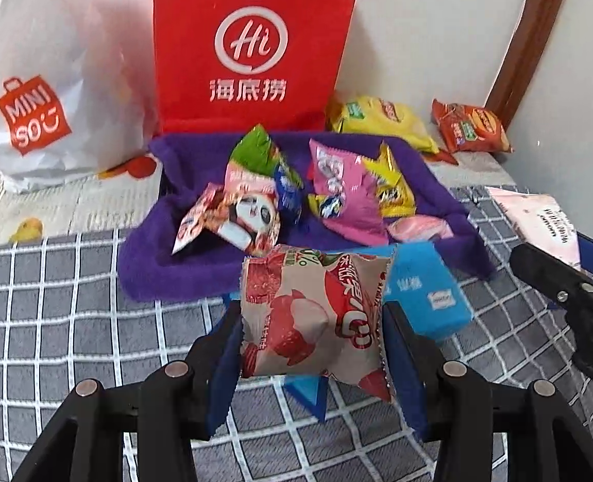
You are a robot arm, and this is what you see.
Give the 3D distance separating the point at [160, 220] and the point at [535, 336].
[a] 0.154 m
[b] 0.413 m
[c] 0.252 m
b
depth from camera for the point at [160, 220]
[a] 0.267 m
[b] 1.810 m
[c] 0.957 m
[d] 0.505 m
a
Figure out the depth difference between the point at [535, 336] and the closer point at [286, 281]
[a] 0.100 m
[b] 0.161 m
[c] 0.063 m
b
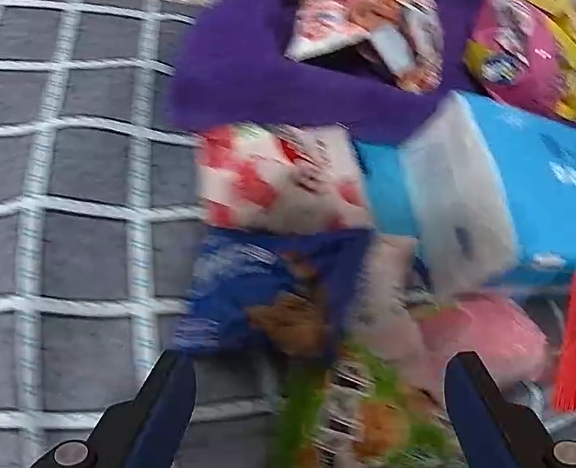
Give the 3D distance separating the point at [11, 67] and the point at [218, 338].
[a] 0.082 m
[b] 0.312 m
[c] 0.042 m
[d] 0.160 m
d
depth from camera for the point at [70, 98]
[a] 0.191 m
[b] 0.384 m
a
